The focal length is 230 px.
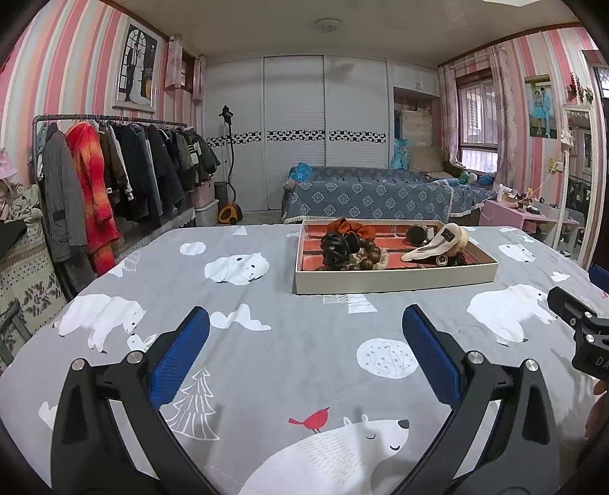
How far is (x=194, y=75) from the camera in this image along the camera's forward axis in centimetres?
259.9

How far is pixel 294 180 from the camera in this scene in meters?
2.609

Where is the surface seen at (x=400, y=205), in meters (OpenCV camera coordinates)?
(0.723, -0.277, 1.652)

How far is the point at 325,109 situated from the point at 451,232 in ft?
11.324

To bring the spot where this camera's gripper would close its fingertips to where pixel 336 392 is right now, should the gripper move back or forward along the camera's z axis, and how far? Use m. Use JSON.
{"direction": "forward", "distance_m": 0.037}

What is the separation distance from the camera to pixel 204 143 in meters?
2.288

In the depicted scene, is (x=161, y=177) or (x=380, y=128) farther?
(x=380, y=128)

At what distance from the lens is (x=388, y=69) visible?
284.5 cm

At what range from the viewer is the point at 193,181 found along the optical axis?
83.70 inches

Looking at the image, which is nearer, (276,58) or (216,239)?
(216,239)

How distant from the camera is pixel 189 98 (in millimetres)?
2735

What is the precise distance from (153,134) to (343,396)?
2.022 m

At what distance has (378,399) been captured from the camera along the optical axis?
0.155m

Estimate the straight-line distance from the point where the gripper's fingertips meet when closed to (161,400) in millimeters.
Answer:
92

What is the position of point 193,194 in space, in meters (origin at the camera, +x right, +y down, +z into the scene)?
(-1.358, -0.592, 2.623)

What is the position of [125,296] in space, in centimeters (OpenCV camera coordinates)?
(-27.3, 8.3, 27.7)

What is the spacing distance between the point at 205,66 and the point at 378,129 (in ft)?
9.734

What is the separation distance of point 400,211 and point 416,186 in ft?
0.751

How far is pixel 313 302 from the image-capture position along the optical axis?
0.296m

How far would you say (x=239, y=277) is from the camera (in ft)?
1.160

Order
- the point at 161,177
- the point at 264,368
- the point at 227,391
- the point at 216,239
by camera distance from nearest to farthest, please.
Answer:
the point at 227,391 → the point at 264,368 → the point at 216,239 → the point at 161,177

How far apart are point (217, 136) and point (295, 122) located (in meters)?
1.244

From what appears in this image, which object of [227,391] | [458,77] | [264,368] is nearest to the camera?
[227,391]

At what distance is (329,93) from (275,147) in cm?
119.0

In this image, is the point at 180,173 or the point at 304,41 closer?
the point at 180,173

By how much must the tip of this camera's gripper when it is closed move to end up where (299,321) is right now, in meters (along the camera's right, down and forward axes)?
(-0.005, 0.056, 0.129)

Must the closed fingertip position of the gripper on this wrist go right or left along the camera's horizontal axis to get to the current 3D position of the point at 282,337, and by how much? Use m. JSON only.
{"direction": "left", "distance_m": 0.023}
